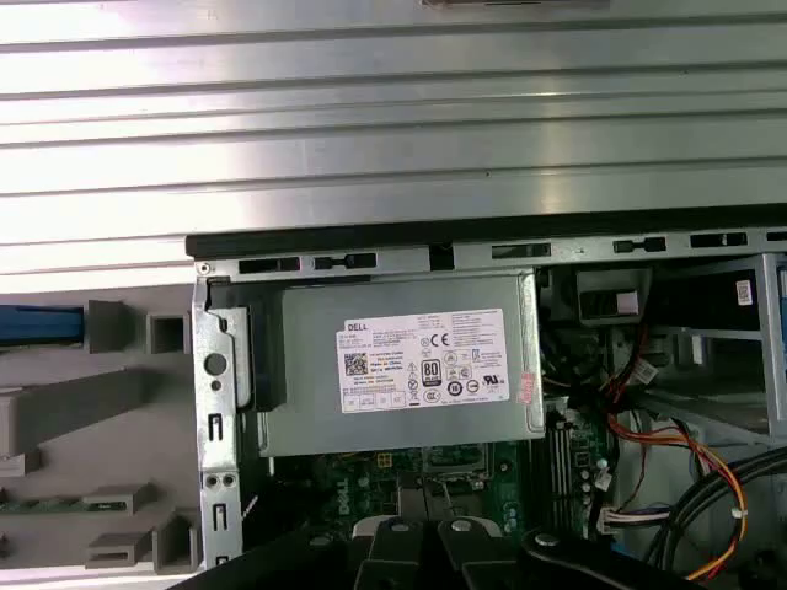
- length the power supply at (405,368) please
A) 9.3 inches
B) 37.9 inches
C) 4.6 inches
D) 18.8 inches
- C
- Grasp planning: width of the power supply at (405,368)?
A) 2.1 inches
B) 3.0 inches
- B
